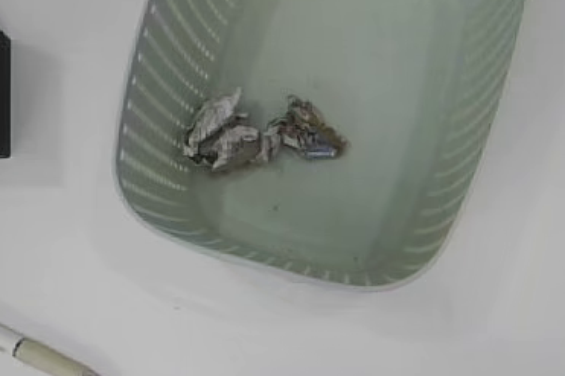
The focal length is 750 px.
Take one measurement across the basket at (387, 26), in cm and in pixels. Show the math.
Physical size: about 16.0 cm
Opposite edges: (138, 41), (492, 118)
Size in the image = sqrt((492 - 138)^2 + (118 - 41)^2) = 362 px
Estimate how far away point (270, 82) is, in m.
0.411
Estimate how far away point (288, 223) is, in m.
0.399
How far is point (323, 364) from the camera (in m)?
0.390
